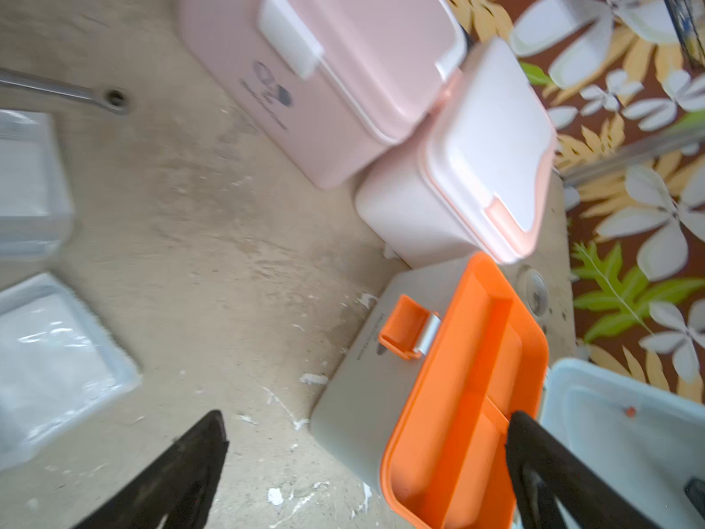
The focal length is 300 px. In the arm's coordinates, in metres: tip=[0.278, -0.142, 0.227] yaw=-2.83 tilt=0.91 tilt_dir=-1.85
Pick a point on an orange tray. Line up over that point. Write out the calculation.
Orange tray: at (446, 486)
Spot straight below the gripper: (227, 372)
Error right in the image ~ 0.149 m
Error up in the image ~ -0.082 m
Image right, in the arm's axes = (cos(yaw), sin(yaw)) = (cos(-2.83), sin(-2.83)) = (-0.952, -0.307)
Image up, in the arm's axes = (-sin(yaw), cos(yaw)) = (0.307, -0.952)
Move = error right * image right + error up * image up = 0.149 * (-0.952, -0.307) + (-0.082) * (0.307, -0.952) = (-0.167, 0.032) m
Goal = tip + move = (0.278, -0.142) + (-0.167, 0.032) = (0.111, -0.110) m
Length of the move = sqrt((-0.167)**2 + 0.032**2) = 0.170 m
Lined up to begin with (within 0.02 m)? 0.170 >= 0.02, so no
